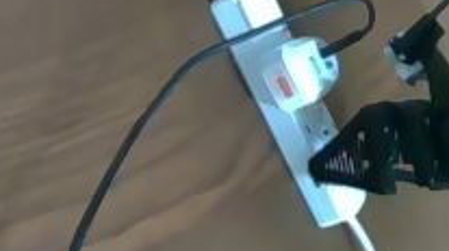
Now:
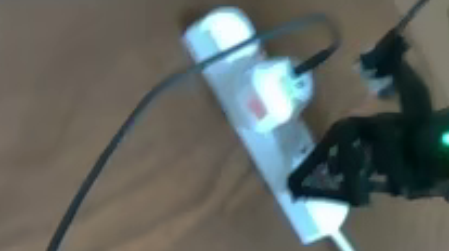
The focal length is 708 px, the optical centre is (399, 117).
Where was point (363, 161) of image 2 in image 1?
[391, 148]
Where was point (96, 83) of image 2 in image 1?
[123, 50]
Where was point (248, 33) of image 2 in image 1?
[278, 8]
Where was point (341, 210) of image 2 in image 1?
[360, 197]
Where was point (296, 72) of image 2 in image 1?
[324, 52]
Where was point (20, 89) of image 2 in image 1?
[48, 52]
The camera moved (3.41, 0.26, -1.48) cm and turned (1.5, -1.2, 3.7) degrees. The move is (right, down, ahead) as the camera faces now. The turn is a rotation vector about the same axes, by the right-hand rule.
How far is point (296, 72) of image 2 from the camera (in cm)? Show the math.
Same point in image 1: (324, 52)
Lens distortion: small
Corrected for the turn = (324, 52) rotated by (-1.5, 1.2, -3.7) degrees = (336, 75)
Shift in x = 336 - 296 = 40 px
Pixels from centre = 336 - 399 = -63 px
Depth = (focal length * move right - pixels from centre * move ahead) / shift = (708 * 3.41 - (-63) * (-1.48)) / 40 = (2414.28 - 93.24) / 40 = 2321.04 / 40 = 58.0 cm
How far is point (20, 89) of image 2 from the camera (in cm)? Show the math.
Same point in image 1: (48, 52)
Lens distortion: small
Corrected for the turn = (48, 52) rotated by (-1.5, 1.2, -3.7) degrees = (64, 93)
Shift in x = 64 - 20 = 44 px
Pixels from centre = 64 - 399 = -335 px
Depth = (focal length * move right - pixels from centre * move ahead) / shift = (708 * 3.41 - (-335) * (-1.48)) / 44 = (2414.28 - 495.8) / 44 = 1918.48 / 44 = 43.6 cm
